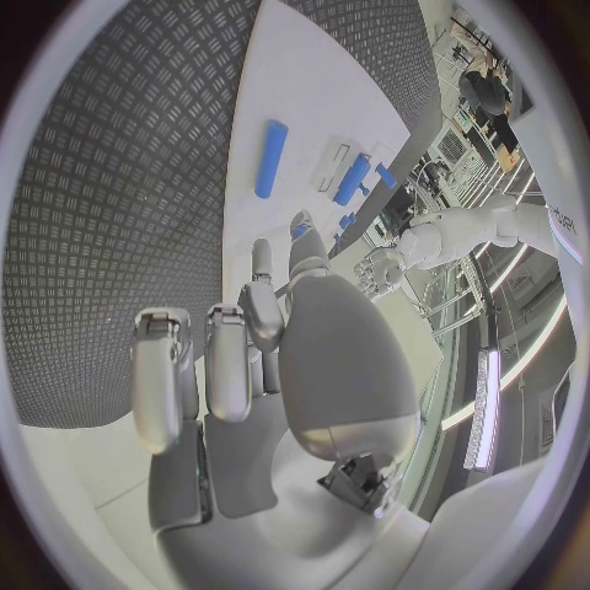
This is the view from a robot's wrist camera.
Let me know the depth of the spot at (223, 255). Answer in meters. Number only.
0.176
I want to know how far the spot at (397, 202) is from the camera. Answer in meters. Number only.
1.367
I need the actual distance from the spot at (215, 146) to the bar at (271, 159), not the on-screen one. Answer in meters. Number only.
0.040
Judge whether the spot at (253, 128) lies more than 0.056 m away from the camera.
yes
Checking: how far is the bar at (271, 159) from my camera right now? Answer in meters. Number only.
0.105
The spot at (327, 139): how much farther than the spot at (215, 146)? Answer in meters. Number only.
0.053
